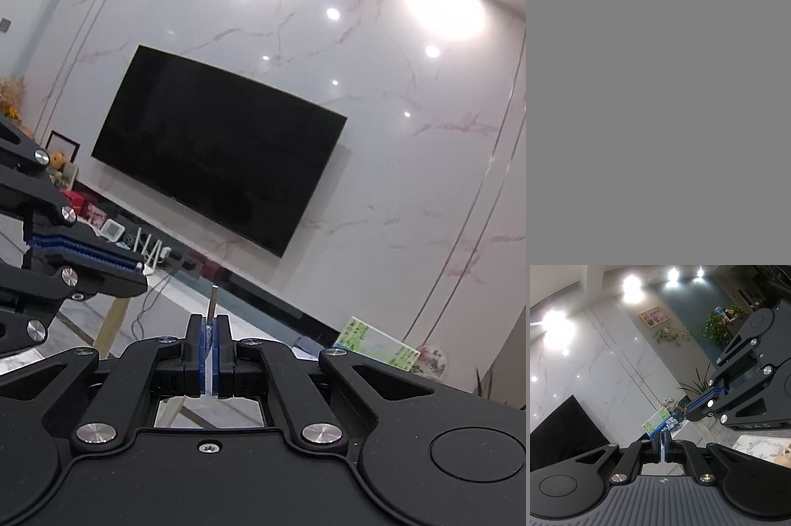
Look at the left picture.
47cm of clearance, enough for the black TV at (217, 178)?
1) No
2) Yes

1

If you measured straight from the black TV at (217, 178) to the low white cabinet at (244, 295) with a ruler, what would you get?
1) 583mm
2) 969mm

1

